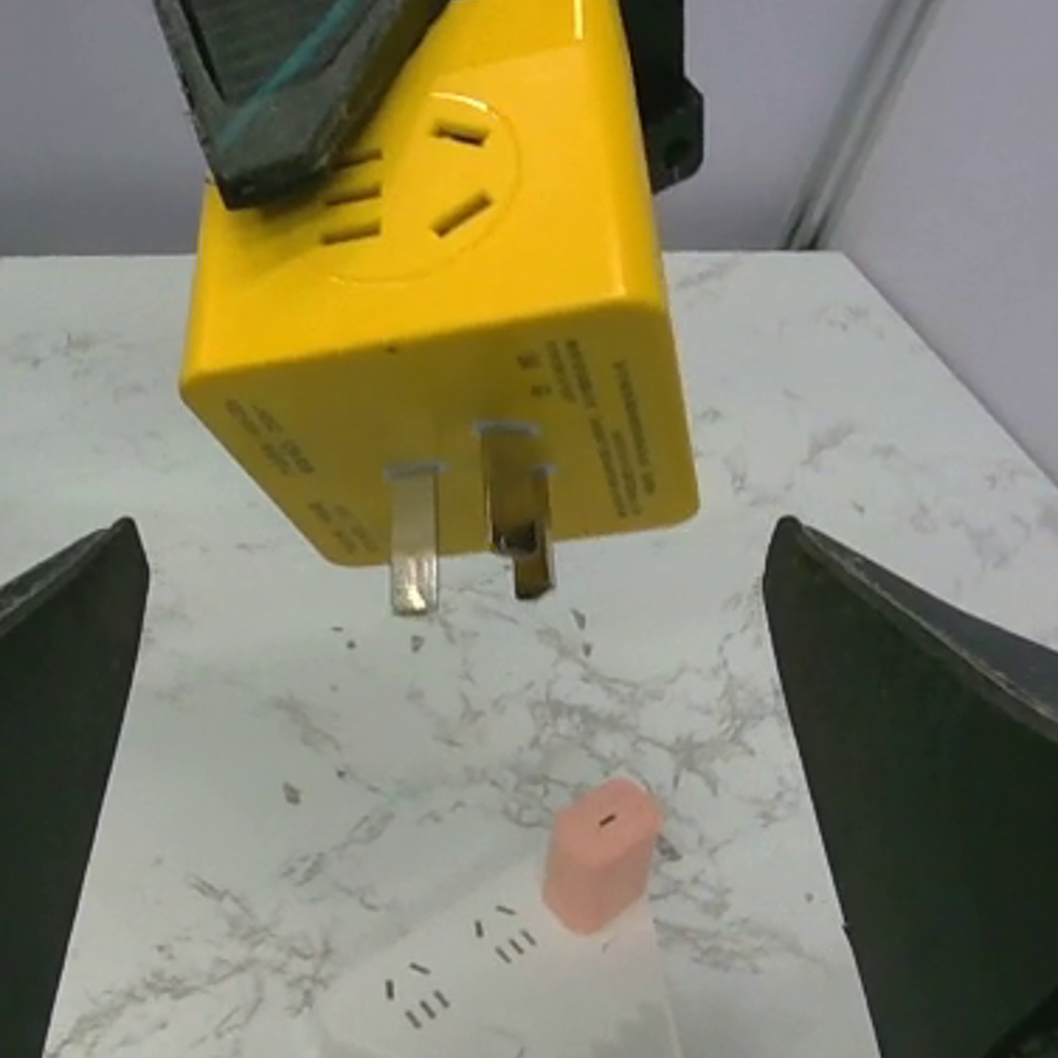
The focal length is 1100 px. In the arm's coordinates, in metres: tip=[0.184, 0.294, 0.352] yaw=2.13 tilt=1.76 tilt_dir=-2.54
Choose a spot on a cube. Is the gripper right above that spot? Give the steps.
Cube: at (445, 268)
Spot straight below the gripper: (453, 563)
Error right in the picture ~ -0.010 m
Error up in the picture ~ 0.007 m
Picture right, in the arm's axes = (cos(yaw), sin(yaw)) = (cos(2.13), sin(2.13)) = (-0.531, 0.848)
Picture up, in the arm's axes = (-sin(yaw), cos(yaw)) = (-0.848, -0.531)
Move = error right * picture right + error up * picture up = -0.010 * (-0.531, 0.848) + 0.007 * (-0.848, -0.531) = (-0.001, -0.012) m
Goal = tip + move = (0.184, 0.294) + (-0.001, -0.012) = (0.183, 0.282) m
Distance to move = sqrt((-0.001)**2 + (-0.012)**2) = 0.012 m
Lined up (within 0.02 m)? 0.012 < 0.02, so yes
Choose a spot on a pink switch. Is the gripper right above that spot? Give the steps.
Pink switch: at (600, 853)
Spot straight below the gripper: (453, 563)
Error right in the picture ~ 0.109 m
Error up in the picture ~ 0.111 m, ignoring height (the point only appears below the landing spot because of the viewpoint)
Picture right, in the arm's axes = (cos(yaw), sin(yaw)) = (cos(2.13), sin(2.13)) = (-0.531, 0.848)
Picture up, in the arm's axes = (-sin(yaw), cos(yaw)) = (-0.848, -0.531)
Move = error right * picture right + error up * picture up = 0.109 * (-0.531, 0.848) + 0.111 * (-0.848, -0.531) = (-0.152, 0.033) m
Goal = tip + move = (0.184, 0.294) + (-0.152, 0.033) = (0.032, 0.327) m
Distance to move = sqrt((-0.152)**2 + 0.033**2) = 0.156 m
Lined up (within 0.02 m)? 0.156 >= 0.02, so no
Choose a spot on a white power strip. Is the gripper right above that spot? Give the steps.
White power strip: at (488, 1011)
Spot straight below the gripper: (453, 563)
Error right in the picture ~ 0.076 m
Error up in the picture ~ 0.069 m, ignoring height (the point only appears below the landing spot because of the viewpoint)
Picture right, in the arm's axes = (cos(yaw), sin(yaw)) = (cos(2.13), sin(2.13)) = (-0.531, 0.848)
Picture up, in the arm's axes = (-sin(yaw), cos(yaw)) = (-0.848, -0.531)
Move = error right * picture right + error up * picture up = 0.076 * (-0.531, 0.848) + 0.069 * (-0.848, -0.531) = (-0.099, 0.028) m
Goal = tip + move = (0.184, 0.294) + (-0.099, 0.028) = (0.085, 0.322) m
Distance to move = sqrt((-0.099)**2 + 0.028**2) = 0.103 m
Lined up (within 0.02 m)? 0.103 >= 0.02, so no
